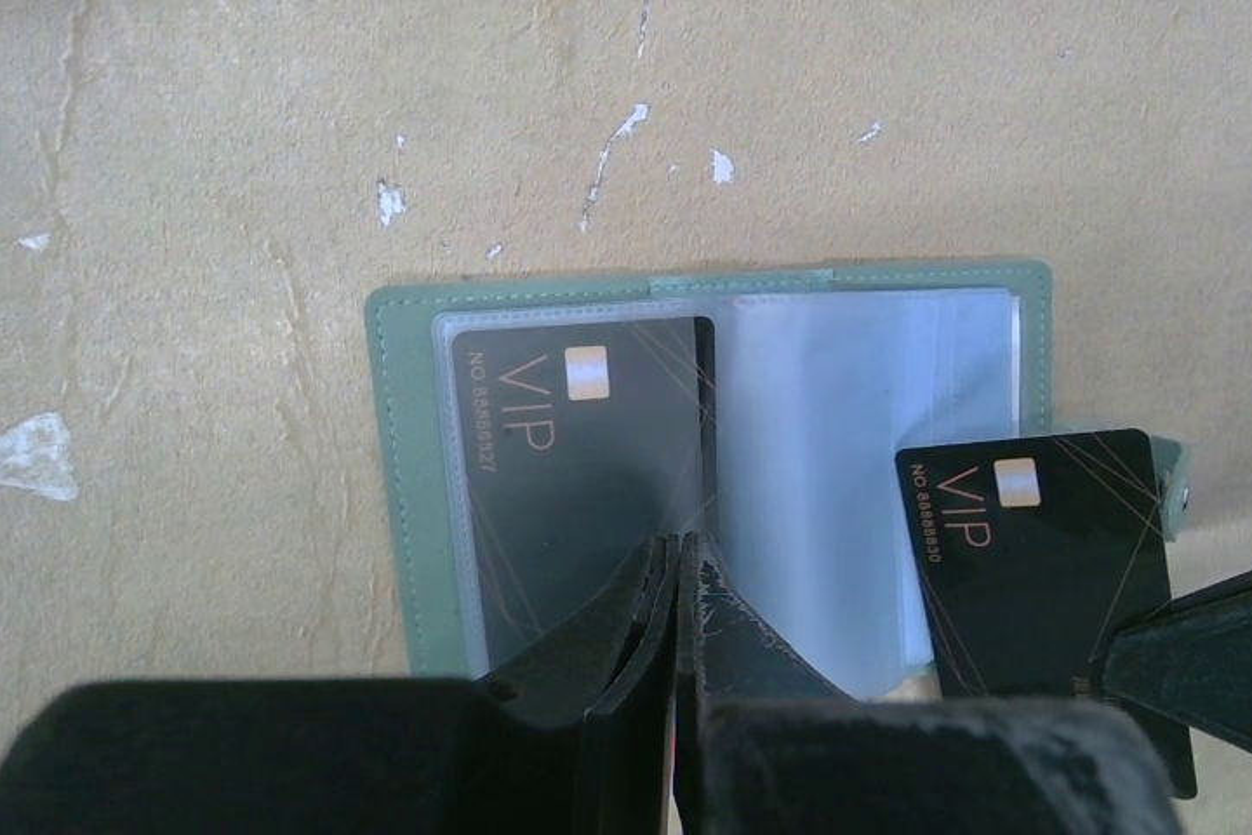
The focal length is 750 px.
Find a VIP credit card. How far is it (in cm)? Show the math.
Pixel: (1032, 508)
Opposite edges: (935, 636), (1157, 609)
Size in the image = sqrt((1157 - 935)^2 + (636 - 609)^2) = 224 px
Actual size ≈ 4.8 cm
Distance = focal length * actual size / size in the image = 750 * 4.8 / 224 = 16.1 cm
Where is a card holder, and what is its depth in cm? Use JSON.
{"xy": [873, 357], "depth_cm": 17.1}
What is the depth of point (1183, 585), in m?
0.212
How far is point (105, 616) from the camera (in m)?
0.152
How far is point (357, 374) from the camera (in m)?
0.156
